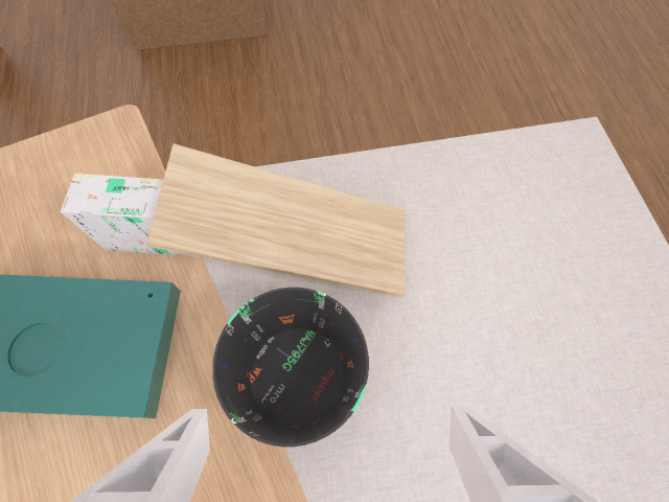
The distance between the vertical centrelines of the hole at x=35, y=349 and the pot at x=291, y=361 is 24.3 cm.
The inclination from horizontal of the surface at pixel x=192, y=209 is 22°.
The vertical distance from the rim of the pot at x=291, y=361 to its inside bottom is 8.7 cm.
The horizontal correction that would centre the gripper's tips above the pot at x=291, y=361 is 5.8 cm.
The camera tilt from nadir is 24°.
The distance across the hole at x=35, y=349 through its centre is 4.9 cm.
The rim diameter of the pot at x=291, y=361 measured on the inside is 11.9 cm.
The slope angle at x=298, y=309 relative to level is 80°.
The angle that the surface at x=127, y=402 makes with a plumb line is 90°.
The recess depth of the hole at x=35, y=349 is 0.3 cm.
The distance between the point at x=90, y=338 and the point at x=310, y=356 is 20.9 cm.
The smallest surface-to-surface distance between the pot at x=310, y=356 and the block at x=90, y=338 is 7.4 cm.
